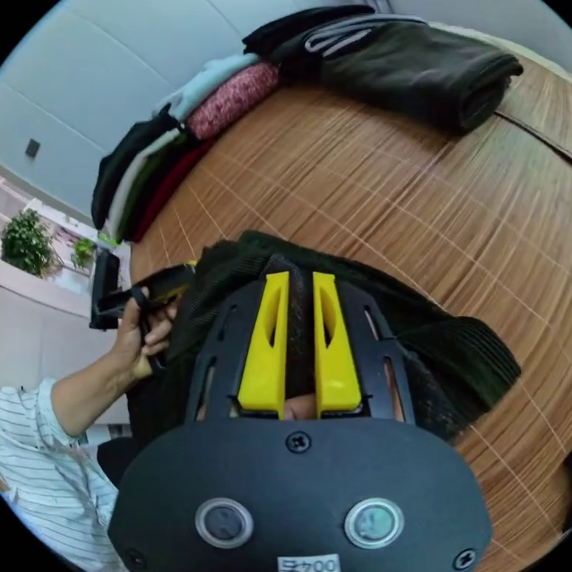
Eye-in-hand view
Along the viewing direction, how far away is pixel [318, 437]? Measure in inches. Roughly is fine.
Maybe 2 inches.
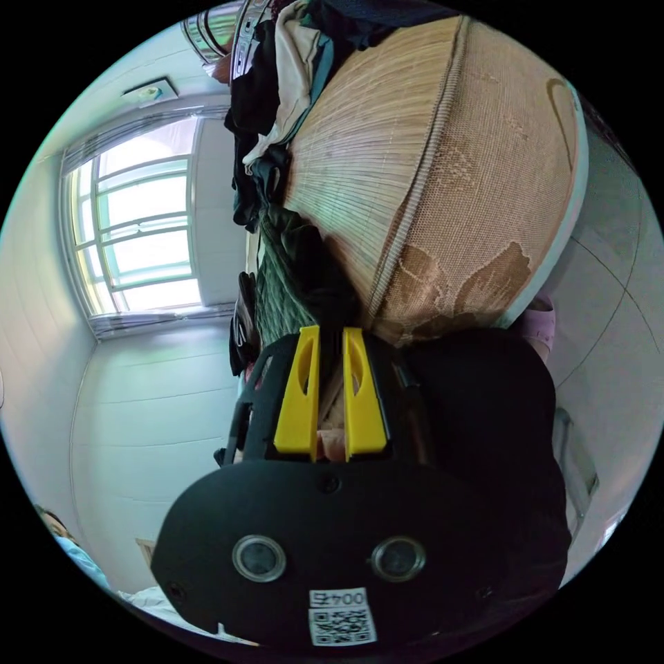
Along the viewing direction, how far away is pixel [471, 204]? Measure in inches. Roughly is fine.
Maybe 4 inches.
